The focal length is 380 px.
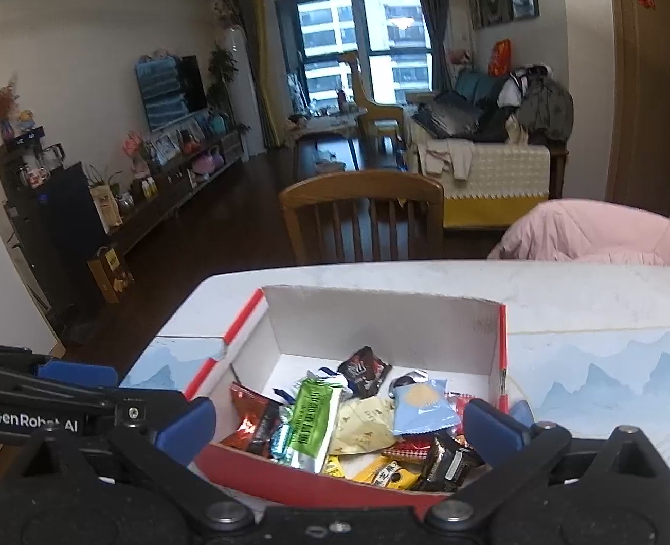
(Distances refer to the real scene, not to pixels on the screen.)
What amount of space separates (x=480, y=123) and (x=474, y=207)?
27.52 inches

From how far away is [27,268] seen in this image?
5.781 feet

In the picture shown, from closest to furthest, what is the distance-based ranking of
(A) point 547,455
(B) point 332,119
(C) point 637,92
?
(A) point 547,455 < (C) point 637,92 < (B) point 332,119

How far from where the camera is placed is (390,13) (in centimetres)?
401.3

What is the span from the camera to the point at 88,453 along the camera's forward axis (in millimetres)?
68

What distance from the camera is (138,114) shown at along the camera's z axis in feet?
9.647

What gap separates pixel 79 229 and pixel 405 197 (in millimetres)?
2029

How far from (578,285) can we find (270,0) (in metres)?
5.135

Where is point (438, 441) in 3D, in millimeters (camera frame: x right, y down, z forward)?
(92, 147, 306)

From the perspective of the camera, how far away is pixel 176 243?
277.0 centimetres

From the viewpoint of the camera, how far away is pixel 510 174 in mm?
1824

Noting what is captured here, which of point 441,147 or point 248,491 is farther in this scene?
point 441,147

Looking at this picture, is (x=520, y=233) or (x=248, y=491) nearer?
(x=248, y=491)

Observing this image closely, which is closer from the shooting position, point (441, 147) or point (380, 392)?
point (380, 392)

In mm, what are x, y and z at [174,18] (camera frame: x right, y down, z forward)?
(-1721, -2783, 3202)

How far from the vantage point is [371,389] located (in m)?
0.416

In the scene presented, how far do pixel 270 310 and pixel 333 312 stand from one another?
8.2 centimetres

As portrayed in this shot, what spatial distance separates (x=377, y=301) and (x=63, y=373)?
320 millimetres

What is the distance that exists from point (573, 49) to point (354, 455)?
2161mm

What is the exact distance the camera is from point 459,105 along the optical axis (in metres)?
2.457

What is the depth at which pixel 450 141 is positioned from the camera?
1.840m

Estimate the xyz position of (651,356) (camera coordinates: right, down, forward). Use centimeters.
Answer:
(43.7, 10.3, 38.5)

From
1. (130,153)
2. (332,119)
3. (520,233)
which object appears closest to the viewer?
(520,233)
